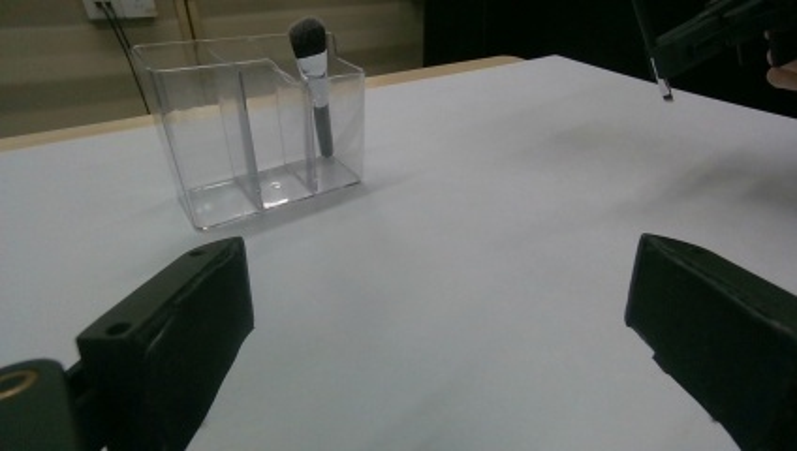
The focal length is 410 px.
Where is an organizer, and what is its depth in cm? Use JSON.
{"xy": [224, 87], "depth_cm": 22.3}
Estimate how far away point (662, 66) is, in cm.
27.0
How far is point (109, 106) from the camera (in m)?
1.237
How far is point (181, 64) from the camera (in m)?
0.252
